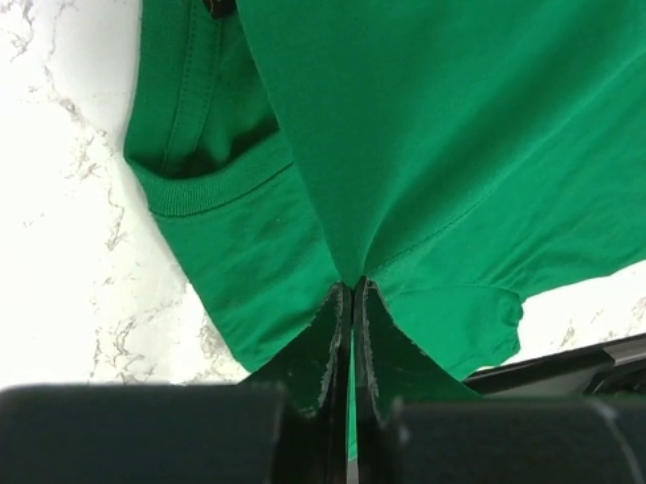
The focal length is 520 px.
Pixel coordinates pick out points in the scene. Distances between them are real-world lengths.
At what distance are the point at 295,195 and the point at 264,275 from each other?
4.5cm

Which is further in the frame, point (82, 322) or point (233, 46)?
point (82, 322)

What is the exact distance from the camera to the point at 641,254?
0.415m

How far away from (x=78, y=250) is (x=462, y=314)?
24.5 centimetres

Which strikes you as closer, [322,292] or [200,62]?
[200,62]

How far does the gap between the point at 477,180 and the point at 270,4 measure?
0.379 ft

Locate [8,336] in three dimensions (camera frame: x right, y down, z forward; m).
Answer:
(-0.130, 0.039, 0.224)

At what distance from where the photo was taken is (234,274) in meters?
0.244

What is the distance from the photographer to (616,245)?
0.391 m

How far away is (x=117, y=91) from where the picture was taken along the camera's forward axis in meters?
0.183

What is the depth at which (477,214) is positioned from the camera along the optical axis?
0.983ft

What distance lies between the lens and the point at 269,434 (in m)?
0.034

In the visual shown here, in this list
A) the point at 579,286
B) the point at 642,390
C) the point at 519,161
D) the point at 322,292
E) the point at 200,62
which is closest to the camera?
the point at 200,62

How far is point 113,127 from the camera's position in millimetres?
190

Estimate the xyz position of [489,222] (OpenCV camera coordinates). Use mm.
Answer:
(101, -12, 309)

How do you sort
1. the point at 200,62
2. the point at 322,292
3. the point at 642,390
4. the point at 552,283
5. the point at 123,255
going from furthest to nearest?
the point at 642,390
the point at 552,283
the point at 322,292
the point at 123,255
the point at 200,62

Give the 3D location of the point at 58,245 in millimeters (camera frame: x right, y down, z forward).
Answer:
(-103, 1, 209)

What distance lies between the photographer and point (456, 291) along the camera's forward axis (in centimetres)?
33.5

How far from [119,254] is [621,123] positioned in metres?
0.294

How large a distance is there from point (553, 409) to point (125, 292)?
227 millimetres

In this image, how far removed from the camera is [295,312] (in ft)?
0.921

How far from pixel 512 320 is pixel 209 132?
268 mm

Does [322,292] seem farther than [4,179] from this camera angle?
Yes
